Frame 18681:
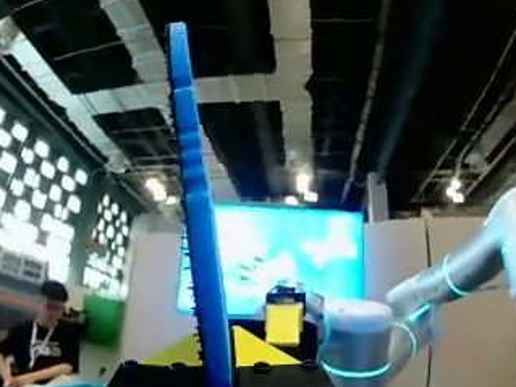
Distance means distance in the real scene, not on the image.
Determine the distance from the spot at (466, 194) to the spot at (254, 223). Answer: roughly 859cm
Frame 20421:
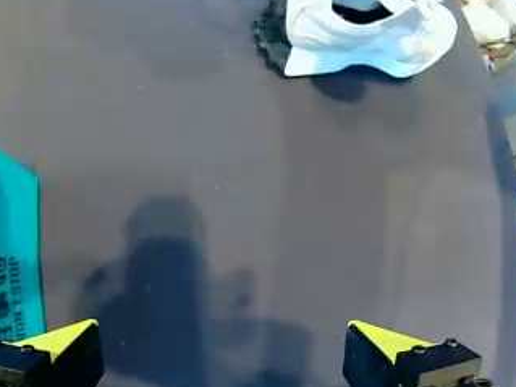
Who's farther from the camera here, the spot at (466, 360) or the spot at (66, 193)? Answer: the spot at (66, 193)
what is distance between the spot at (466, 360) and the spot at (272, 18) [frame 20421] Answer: roughly 33cm
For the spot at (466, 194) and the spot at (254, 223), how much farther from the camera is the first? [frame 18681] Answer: roughly 630cm
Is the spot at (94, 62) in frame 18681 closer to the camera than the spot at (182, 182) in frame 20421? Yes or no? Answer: no
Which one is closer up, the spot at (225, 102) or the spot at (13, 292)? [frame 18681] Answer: the spot at (13, 292)
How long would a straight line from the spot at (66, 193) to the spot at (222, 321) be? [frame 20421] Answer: roughly 18cm
